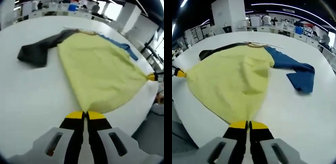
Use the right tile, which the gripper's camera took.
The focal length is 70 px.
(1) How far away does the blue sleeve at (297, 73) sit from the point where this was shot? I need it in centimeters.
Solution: 22.7
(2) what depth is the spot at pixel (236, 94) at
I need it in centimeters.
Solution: 16.5
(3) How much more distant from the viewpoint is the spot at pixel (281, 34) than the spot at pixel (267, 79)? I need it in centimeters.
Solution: 343.1
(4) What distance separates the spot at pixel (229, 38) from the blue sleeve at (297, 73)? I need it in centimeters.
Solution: 73.6
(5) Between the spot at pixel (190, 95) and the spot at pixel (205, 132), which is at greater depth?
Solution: spot at pixel (190, 95)
